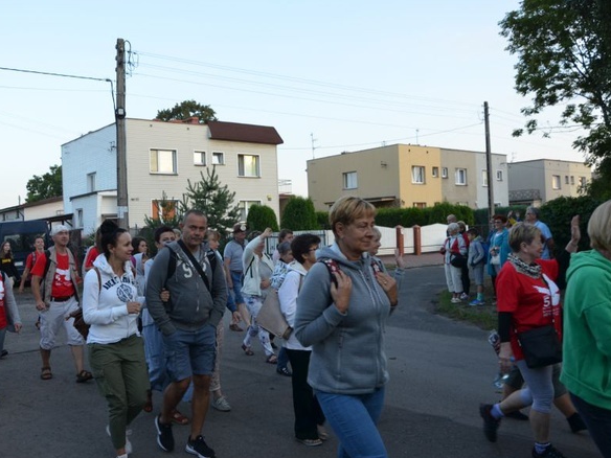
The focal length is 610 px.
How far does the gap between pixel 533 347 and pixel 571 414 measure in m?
1.16

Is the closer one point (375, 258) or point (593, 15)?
point (375, 258)

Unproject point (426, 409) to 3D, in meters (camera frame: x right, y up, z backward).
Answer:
(1.23, -1.84, -6.29)

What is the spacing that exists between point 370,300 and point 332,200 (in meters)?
46.2

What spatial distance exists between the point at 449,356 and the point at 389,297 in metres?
5.77

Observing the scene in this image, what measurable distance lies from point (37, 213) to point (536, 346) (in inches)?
1769

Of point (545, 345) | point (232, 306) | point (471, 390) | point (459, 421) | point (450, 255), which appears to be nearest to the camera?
point (545, 345)

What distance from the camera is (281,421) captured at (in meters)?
6.02

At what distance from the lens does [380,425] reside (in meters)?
5.83

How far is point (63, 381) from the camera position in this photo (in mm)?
7769

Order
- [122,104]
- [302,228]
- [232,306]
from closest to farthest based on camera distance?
1. [232,306]
2. [122,104]
3. [302,228]

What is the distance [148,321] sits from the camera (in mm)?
6327

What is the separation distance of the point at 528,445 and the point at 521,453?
0.70 ft

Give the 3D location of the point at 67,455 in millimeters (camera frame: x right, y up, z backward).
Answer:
(-2071, -1972, -5194)

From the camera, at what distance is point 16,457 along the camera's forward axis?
516cm

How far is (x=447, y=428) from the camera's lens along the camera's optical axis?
569cm

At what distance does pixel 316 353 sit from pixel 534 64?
19.7 meters

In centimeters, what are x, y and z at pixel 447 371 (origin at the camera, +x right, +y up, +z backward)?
(181, -182, -789)

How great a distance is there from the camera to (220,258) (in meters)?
5.52

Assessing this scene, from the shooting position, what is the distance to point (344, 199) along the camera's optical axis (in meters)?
3.38

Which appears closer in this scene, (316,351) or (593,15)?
(316,351)

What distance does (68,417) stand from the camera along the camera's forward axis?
625 centimetres

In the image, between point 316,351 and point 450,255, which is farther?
point 450,255
